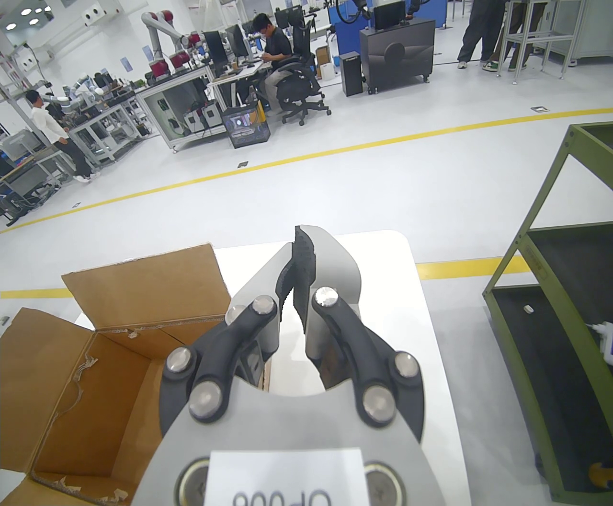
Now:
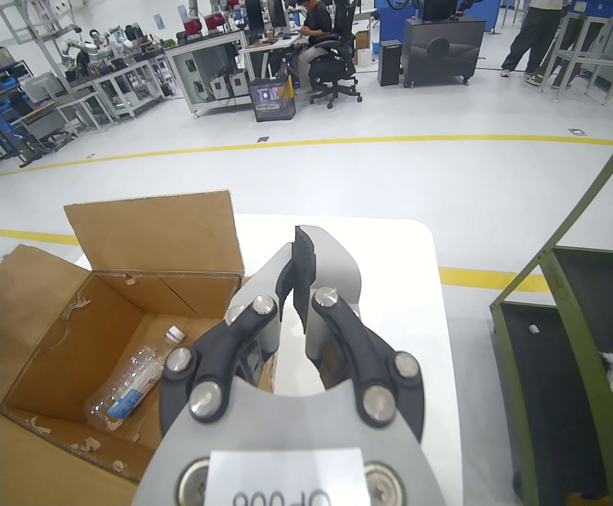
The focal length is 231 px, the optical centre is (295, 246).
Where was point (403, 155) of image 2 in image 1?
[379, 160]
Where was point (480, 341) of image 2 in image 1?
[481, 329]
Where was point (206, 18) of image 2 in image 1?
[171, 58]
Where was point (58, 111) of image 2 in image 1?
[38, 165]
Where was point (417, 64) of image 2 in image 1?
[377, 71]
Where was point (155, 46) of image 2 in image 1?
[126, 89]
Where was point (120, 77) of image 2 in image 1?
[95, 124]
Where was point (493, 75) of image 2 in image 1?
[451, 69]
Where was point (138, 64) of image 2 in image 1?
[112, 109]
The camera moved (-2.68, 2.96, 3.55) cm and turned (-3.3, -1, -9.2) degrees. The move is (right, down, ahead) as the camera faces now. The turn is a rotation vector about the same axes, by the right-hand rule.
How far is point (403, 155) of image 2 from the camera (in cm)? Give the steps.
Match in image 1: (379, 160)
Lens distortion: small
With the camera's turn undone = (379, 160) rotated by (3.3, 1, 9.2) degrees = (400, 159)
Disparity in y = 159 - 155 = 4 px, too small to triangulate
Depth by eye ≈ 187.0 cm
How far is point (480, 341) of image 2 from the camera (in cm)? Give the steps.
Match in image 1: (481, 329)
Lens distortion: too large to triangulate
Depth by eye ≈ 91.7 cm
